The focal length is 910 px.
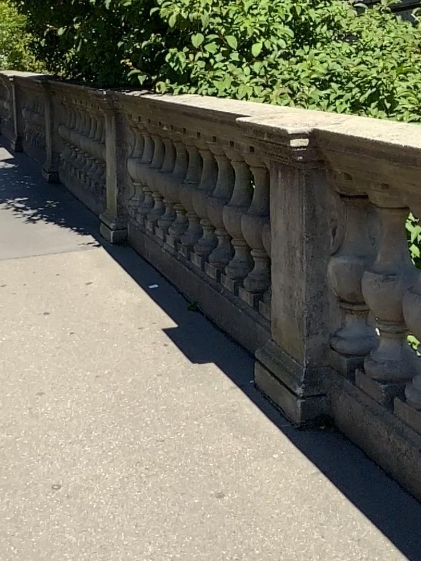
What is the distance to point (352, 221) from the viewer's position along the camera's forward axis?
125 inches

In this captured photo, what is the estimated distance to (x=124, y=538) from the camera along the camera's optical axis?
8.52 ft

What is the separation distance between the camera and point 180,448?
3.14 m

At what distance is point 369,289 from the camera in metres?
2.92

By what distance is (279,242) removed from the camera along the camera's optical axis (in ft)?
11.1

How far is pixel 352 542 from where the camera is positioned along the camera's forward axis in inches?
99.9

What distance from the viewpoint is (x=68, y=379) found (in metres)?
3.78

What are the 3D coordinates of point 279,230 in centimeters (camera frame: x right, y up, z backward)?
(25, 19, -336)

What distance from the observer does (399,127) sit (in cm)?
261

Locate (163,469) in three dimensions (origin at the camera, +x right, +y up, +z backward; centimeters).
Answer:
(-15, -60, -299)

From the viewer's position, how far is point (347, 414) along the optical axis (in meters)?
3.12
